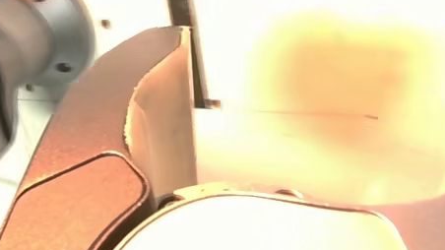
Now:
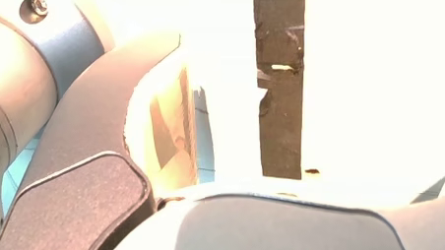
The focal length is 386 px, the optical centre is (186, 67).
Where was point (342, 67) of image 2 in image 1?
[214, 25]
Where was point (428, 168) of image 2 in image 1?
[278, 92]
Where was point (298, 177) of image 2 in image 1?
[204, 106]
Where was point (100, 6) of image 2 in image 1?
out of view
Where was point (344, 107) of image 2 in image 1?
[221, 51]
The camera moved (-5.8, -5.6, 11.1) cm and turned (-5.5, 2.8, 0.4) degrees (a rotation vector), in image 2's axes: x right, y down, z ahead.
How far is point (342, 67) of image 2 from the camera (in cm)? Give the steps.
In image 1: (214, 25)
Lens distortion: small
With the camera's turn undone = (214, 25) rotated by (5.5, -2.8, -0.4) degrees = (195, -13)
Parallax in x = 195 - 342 = -147 px
Pixels from centre = 195 - 186 = 9 px
Depth = (focal length × move right - pixels from centre × move ahead) / parallax = (386 × (-5.8) - 9 × 11.1) / (-147) = (-2238.8 - 99.9) / (-147) = -2338.7 / (-147) = 15.9 cm
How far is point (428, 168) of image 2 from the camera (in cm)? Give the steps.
In image 1: (278, 92)
Lens distortion: small
With the camera's turn undone = (278, 92) rotated by (5.5, -2.8, -0.4) degrees = (258, 54)
Parallax in x = 258 - 428 = -170 px
Pixels from centre = 258 - 186 = 72 px
Depth = (focal length × move right - pixels from centre × move ahead) / parallax = (386 × (-5.8) - 72 × 11.1) / (-170) = (-2238.8 - 799.2) / (-170) = -3038 / (-170) = 17.9 cm
